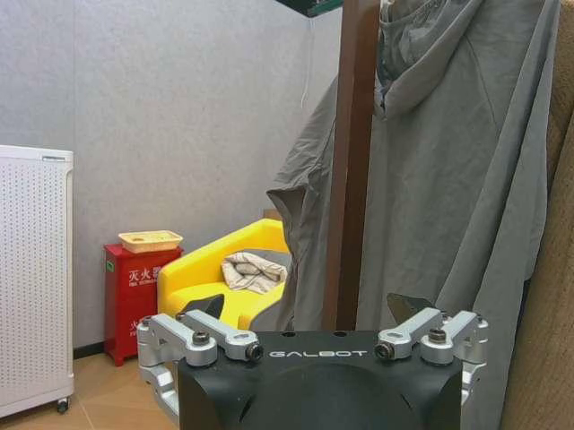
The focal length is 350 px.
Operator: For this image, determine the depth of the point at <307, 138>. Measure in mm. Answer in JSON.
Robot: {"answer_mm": 663}
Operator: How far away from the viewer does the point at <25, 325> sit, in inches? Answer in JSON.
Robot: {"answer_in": 52.1}
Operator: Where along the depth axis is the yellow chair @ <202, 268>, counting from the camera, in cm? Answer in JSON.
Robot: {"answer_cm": 191.7}
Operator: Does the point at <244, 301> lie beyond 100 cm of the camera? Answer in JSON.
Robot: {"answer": true}
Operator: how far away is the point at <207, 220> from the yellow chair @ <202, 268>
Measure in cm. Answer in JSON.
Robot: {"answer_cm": 41.9}
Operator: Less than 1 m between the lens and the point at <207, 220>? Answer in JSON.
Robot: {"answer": false}
